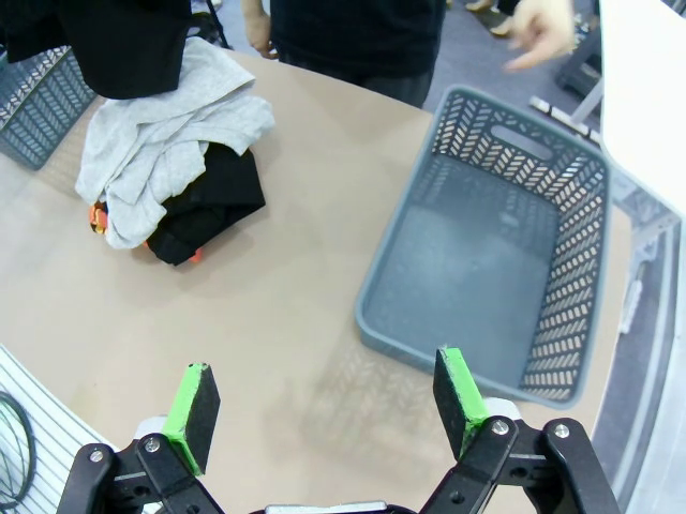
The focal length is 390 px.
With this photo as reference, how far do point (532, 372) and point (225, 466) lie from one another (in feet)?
1.17

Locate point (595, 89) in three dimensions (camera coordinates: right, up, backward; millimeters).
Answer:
(1162, 814, -1392)

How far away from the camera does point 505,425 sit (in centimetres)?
9.3

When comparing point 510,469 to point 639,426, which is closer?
point 510,469

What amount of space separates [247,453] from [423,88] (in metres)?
0.75

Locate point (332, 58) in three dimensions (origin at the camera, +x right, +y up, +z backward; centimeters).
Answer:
(-1.8, 39.9, -67.6)

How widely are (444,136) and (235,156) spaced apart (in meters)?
0.26

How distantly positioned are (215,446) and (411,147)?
451 millimetres

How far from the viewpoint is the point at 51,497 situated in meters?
0.34

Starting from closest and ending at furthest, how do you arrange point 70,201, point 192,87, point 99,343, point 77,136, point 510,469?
point 510,469, point 192,87, point 99,343, point 70,201, point 77,136

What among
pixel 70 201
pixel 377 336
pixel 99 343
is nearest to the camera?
pixel 377 336

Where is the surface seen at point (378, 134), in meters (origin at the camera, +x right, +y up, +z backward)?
(0.051, 0.184, -0.521)

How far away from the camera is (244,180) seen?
411mm

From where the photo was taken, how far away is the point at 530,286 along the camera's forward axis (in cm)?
45.2

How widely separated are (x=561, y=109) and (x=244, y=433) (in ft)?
6.78

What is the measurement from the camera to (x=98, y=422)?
383 mm

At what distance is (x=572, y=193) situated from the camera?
44.8 centimetres

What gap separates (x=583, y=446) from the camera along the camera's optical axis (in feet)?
0.26

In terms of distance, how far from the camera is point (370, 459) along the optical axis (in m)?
0.39

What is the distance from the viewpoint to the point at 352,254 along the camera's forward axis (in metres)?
0.46

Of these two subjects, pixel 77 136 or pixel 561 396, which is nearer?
pixel 561 396

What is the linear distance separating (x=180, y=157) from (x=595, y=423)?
22.97 inches

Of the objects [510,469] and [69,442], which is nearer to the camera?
[510,469]
